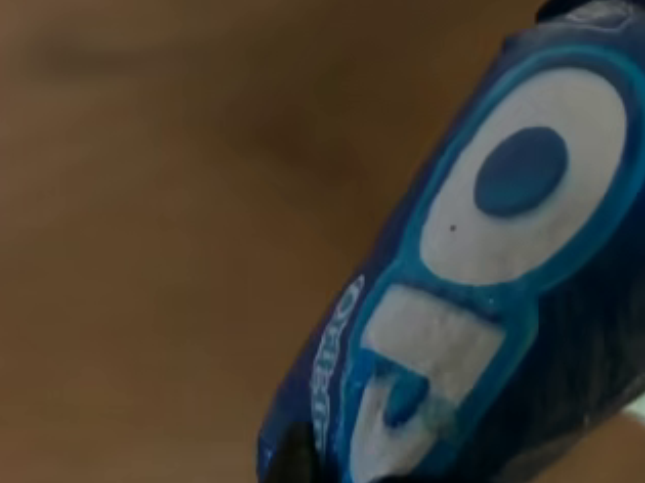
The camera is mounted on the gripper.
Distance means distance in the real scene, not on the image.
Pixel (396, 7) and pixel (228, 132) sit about 3.5 inches from each other.
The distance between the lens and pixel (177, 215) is 10.8 inches.
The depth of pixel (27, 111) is 11.3 inches.
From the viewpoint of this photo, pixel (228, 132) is 10.9 inches away.
